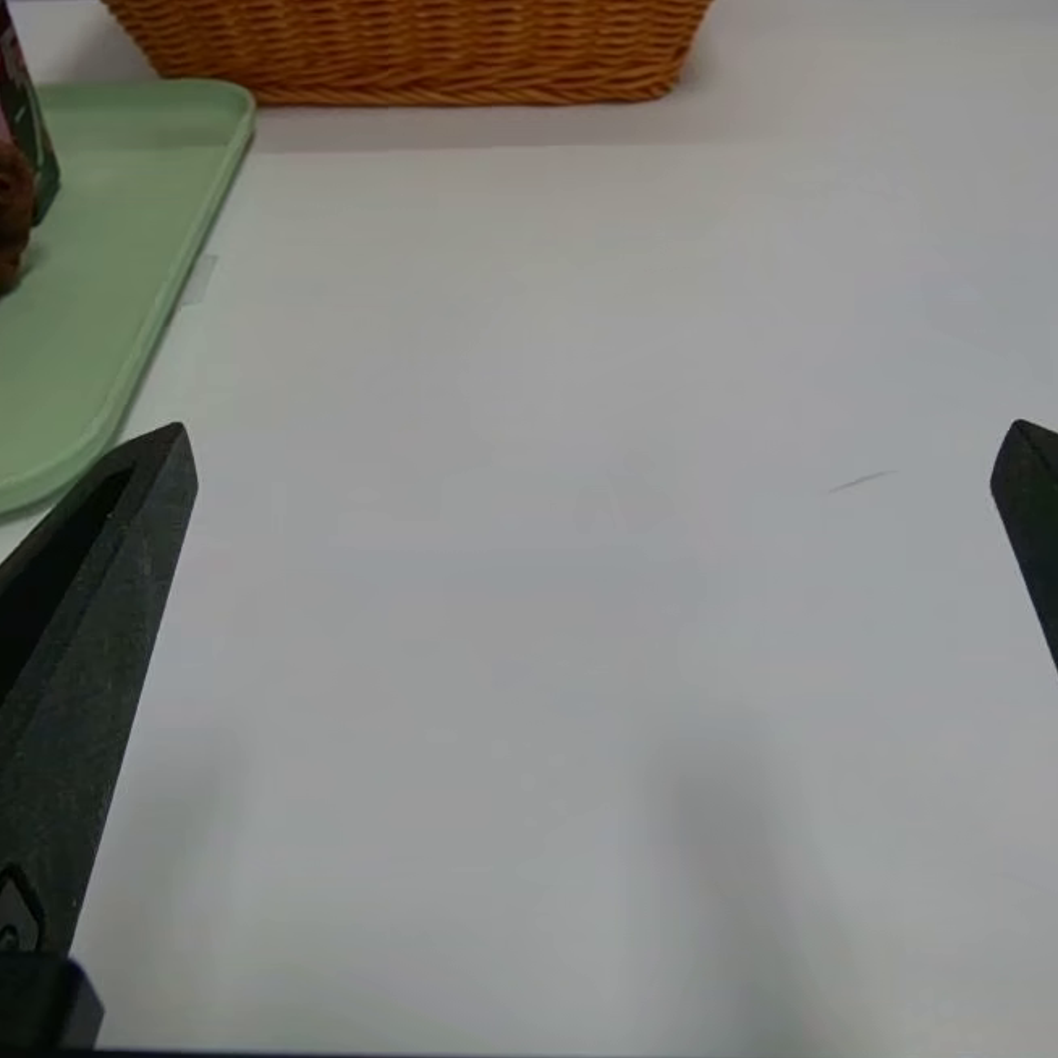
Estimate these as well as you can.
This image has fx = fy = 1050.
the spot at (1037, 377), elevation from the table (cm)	0.0
